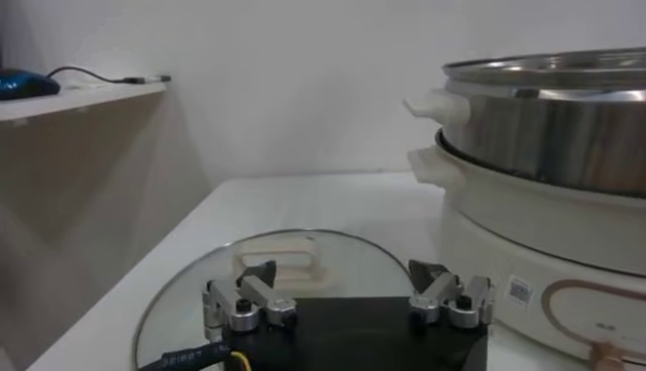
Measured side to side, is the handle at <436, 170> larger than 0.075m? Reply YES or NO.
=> NO
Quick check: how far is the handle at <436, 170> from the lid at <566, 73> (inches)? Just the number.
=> 5.1
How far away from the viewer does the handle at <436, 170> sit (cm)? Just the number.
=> 30.6
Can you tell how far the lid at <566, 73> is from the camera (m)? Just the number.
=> 0.198
